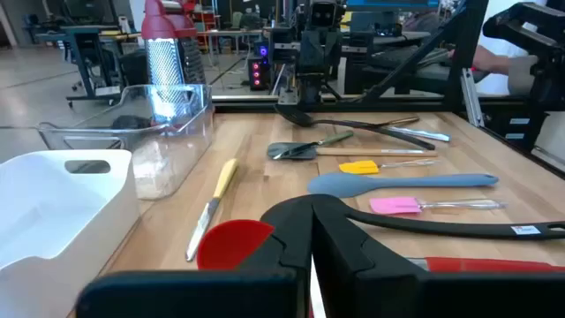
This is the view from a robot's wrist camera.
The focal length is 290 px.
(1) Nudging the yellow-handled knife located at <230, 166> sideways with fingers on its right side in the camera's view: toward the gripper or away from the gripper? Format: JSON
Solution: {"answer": "away from the gripper"}
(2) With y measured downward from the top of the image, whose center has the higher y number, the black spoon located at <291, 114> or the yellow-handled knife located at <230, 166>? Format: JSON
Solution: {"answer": "the yellow-handled knife"}
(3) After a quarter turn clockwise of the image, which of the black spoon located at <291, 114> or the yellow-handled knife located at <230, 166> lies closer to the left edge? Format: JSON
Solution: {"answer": "the yellow-handled knife"}
